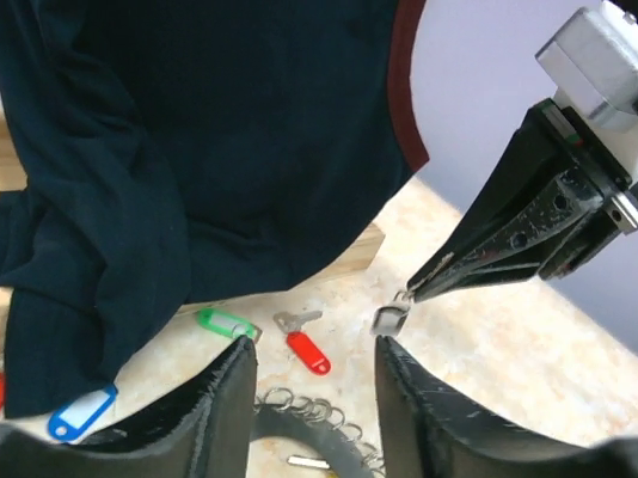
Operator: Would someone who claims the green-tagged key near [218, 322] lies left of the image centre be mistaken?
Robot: no
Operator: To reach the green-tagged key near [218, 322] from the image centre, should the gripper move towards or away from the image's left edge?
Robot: towards
